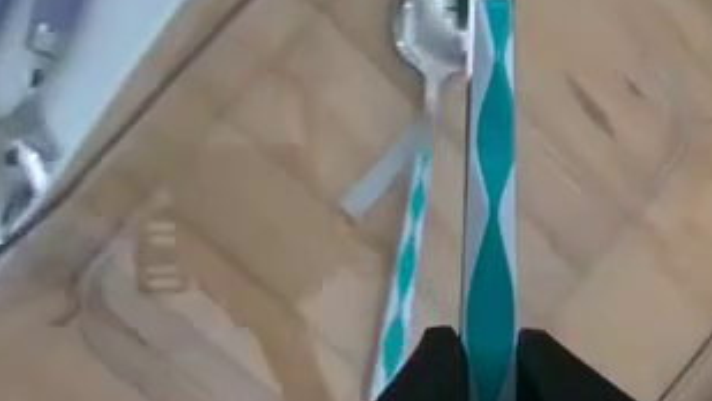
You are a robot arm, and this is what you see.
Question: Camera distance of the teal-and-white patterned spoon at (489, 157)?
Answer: 10.3 centimetres

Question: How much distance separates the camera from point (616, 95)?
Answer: 29.6 centimetres

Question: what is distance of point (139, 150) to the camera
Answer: 27.3 centimetres

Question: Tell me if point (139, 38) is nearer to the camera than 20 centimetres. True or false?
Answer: false

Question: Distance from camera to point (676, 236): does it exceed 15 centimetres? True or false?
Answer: true

